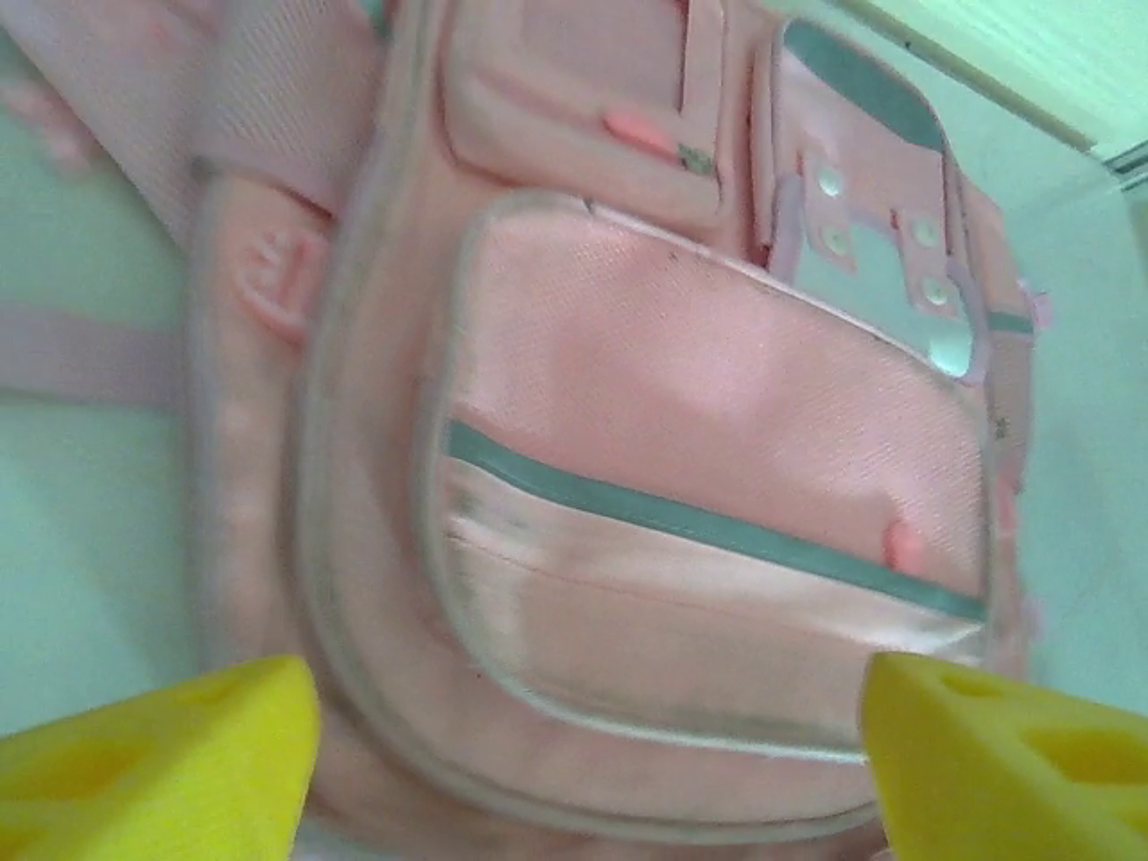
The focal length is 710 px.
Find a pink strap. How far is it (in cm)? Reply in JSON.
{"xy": [58, 354], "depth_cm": 20.5}
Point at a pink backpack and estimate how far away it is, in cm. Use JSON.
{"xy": [612, 314], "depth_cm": 22.0}
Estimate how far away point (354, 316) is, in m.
0.202
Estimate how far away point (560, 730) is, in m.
0.190
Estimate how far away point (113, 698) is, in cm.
19.1
